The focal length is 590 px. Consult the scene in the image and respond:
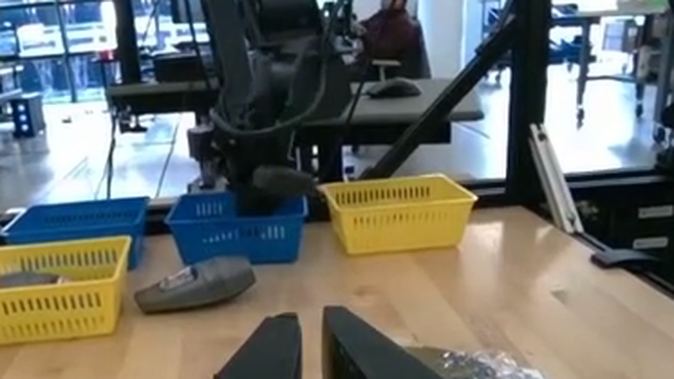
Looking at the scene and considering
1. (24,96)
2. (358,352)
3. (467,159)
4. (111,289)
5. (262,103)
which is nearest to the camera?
(358,352)

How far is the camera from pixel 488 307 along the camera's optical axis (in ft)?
1.726

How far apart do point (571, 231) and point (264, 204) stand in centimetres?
34.7

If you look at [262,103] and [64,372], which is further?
[262,103]

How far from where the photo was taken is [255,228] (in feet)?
1.991

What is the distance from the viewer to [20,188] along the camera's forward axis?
3157mm

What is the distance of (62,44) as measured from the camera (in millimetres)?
4071

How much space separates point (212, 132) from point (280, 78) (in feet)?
0.286

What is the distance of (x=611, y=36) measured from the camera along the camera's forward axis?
3.768m

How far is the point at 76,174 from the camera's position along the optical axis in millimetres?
3407

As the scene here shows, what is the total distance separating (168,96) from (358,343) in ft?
3.370

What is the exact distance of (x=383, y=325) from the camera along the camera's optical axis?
1.636 ft

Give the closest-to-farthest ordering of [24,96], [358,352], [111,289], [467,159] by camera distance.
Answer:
[358,352], [111,289], [467,159], [24,96]

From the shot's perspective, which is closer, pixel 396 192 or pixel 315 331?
pixel 315 331

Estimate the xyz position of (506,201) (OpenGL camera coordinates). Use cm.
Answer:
(21.5, -1.6, -79.5)

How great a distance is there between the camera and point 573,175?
83.4 cm

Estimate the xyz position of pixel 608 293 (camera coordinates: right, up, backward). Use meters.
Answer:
(0.237, -0.093, -0.551)

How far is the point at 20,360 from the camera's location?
17.51 inches

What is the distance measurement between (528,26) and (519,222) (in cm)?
23.5

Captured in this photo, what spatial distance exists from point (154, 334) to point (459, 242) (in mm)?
353

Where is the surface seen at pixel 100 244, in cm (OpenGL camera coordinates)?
(-23.4, -5.4, -55.0)

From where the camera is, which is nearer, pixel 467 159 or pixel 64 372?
pixel 64 372
